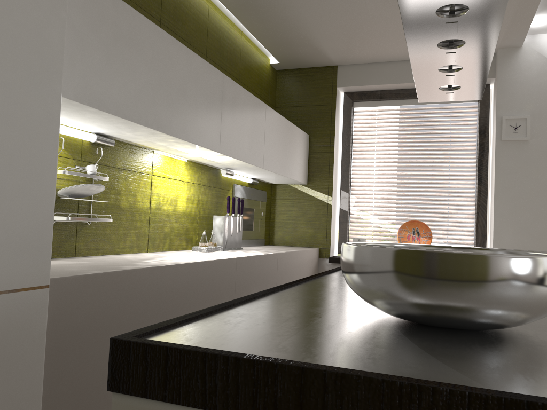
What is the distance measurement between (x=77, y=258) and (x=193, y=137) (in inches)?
29.6

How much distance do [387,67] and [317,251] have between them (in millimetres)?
1650

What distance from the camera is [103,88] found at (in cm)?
166

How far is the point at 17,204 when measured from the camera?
1188mm

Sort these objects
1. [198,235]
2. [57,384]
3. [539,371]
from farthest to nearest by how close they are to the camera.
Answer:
[198,235] > [57,384] > [539,371]

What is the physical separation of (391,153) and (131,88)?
2.78 m

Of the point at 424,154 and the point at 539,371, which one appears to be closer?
the point at 539,371

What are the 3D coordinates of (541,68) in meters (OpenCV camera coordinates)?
(1.96, -1.00, 3.46)

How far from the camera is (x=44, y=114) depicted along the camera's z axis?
4.13ft

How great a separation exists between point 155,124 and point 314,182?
231cm

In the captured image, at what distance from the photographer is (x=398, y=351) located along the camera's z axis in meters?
0.49

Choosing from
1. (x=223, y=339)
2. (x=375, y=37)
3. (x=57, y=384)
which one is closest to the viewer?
(x=223, y=339)

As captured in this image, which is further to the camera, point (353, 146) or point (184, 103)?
point (353, 146)

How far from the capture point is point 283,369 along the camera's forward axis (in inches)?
16.4

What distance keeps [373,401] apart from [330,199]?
3696mm

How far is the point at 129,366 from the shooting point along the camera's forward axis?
0.47 metres

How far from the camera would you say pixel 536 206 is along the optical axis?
3425 mm

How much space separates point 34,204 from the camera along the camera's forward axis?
1.24 metres

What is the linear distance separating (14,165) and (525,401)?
1194mm

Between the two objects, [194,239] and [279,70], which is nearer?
[194,239]

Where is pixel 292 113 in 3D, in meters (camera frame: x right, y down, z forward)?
(0.17, -0.81, 4.22)

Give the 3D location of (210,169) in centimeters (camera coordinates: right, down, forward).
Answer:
(-42, -24, 315)

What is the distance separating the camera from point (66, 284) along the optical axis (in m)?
1.35
